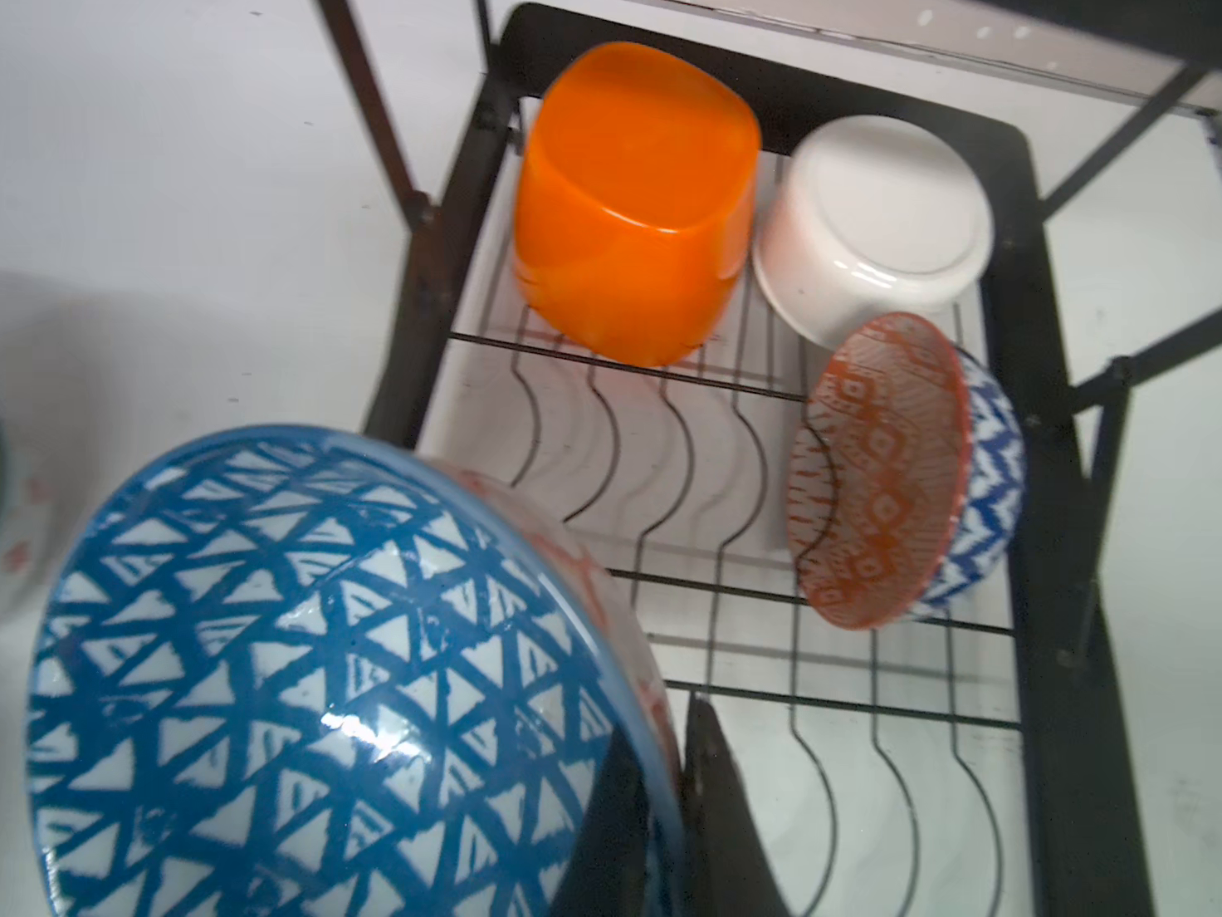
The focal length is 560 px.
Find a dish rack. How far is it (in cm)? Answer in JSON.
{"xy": [932, 748], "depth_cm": 24.6}
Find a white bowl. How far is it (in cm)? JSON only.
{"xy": [872, 243], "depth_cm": 24.9}
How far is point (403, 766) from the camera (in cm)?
12.8
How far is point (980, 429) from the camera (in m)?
0.17
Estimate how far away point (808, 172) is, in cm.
25.7
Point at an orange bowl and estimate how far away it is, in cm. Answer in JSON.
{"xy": [633, 202], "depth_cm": 20.6}
